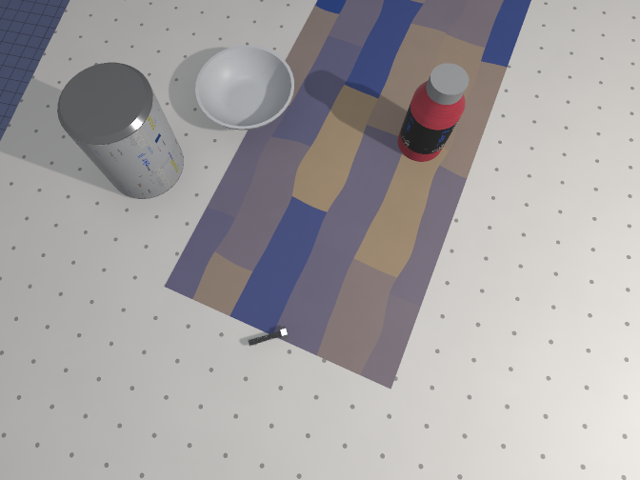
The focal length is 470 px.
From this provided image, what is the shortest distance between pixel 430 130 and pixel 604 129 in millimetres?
197

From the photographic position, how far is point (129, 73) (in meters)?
0.35

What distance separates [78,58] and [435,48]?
38.3cm

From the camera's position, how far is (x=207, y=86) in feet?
1.51

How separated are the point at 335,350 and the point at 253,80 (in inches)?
11.17

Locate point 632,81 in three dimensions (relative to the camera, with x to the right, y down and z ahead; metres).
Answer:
(0.316, -0.161, 0.500)

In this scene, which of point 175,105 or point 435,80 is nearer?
point 435,80

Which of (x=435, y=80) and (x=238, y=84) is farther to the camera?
(x=238, y=84)

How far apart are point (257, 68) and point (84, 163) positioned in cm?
19.9

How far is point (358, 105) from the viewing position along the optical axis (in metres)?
0.48

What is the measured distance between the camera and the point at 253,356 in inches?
15.60

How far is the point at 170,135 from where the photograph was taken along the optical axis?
1.318 ft

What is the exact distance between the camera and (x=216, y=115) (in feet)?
1.49

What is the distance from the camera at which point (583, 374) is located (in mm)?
404

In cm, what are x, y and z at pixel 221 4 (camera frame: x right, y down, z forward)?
(-11.1, -26.4, 51.6)

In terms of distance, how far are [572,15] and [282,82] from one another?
325mm

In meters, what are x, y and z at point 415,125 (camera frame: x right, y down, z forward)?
(0.082, -0.100, 0.414)

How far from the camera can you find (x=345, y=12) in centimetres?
51.7

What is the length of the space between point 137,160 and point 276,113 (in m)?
0.15

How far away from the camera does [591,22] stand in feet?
1.71
